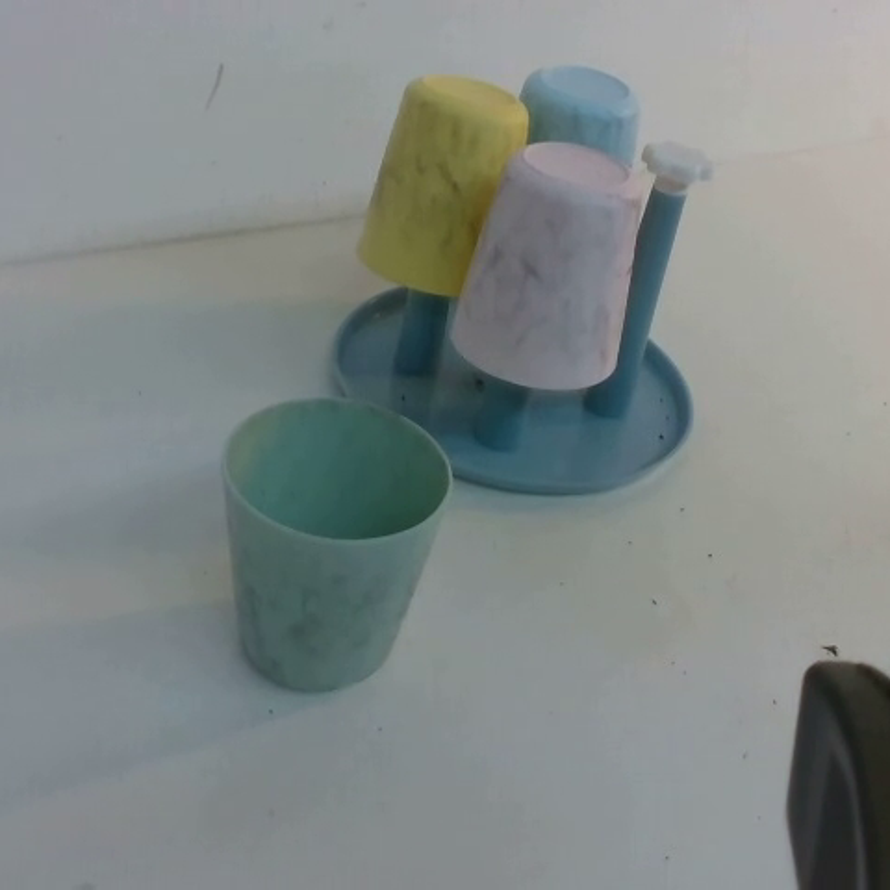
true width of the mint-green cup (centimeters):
6.4
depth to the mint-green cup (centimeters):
33.2
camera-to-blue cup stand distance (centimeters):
55.2
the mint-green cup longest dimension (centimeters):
10.2
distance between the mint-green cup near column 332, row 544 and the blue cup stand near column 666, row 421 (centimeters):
26.5
